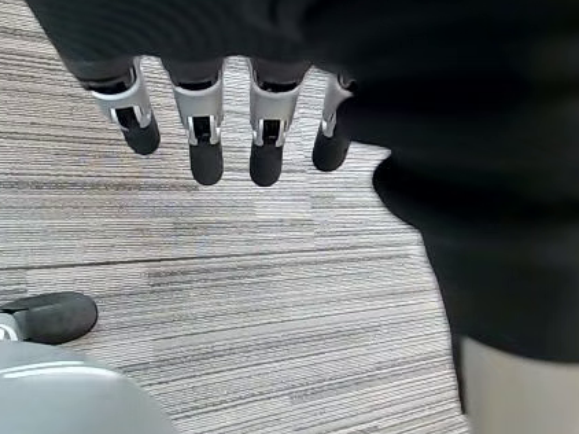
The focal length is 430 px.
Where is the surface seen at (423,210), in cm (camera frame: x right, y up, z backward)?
(1.9, 0.1, -6.4)

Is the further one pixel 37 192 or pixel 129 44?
pixel 37 192

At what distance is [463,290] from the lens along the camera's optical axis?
0.216 feet

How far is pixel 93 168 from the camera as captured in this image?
0.521 metres

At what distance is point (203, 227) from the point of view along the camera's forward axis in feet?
1.904

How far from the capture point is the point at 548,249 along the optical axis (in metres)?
0.055

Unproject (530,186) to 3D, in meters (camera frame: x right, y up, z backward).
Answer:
(0.028, 0.003, -0.052)

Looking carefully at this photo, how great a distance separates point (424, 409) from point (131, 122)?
74.3 centimetres

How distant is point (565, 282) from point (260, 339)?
1.882ft

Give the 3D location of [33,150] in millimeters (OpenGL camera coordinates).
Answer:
(-312, 81, -494)

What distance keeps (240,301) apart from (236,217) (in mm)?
120

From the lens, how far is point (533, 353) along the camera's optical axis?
6.3 cm

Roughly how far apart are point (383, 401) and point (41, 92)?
2.188ft

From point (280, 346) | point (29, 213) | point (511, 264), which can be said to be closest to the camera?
point (511, 264)

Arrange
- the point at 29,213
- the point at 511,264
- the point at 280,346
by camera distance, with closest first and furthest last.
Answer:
the point at 511,264 → the point at 29,213 → the point at 280,346

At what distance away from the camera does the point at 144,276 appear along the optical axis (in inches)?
20.86

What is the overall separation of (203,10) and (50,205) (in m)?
0.514

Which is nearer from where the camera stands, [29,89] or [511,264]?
[511,264]

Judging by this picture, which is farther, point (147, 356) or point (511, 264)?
point (147, 356)

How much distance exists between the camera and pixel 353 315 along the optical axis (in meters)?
0.692

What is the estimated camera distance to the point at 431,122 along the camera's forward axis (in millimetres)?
54

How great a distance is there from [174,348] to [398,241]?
0.429m

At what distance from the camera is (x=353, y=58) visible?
5.6 centimetres
